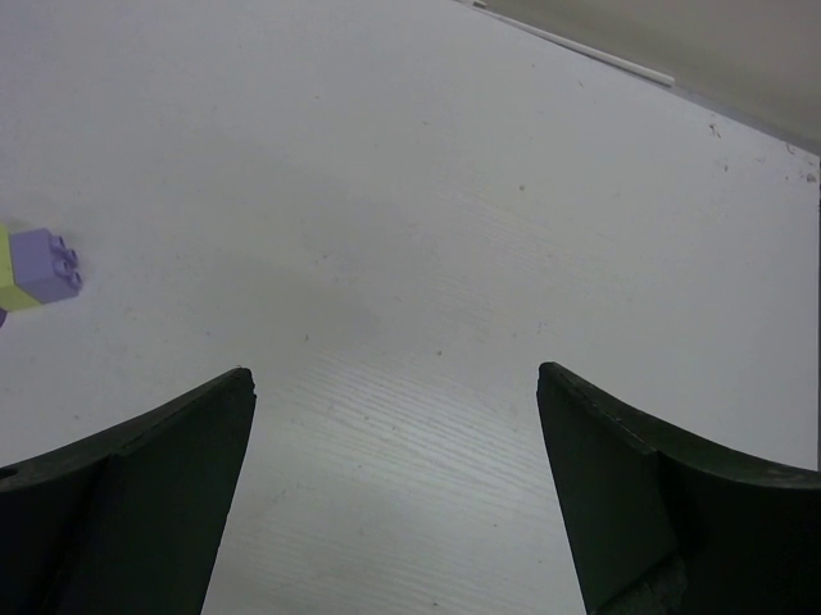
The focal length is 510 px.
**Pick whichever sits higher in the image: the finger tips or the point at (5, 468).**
The finger tips

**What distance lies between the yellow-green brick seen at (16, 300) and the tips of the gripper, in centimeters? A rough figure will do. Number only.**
26

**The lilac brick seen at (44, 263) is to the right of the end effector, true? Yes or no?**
No

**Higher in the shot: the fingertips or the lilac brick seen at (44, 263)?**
The lilac brick seen at (44, 263)

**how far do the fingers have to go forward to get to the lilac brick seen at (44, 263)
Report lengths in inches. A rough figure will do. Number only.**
5

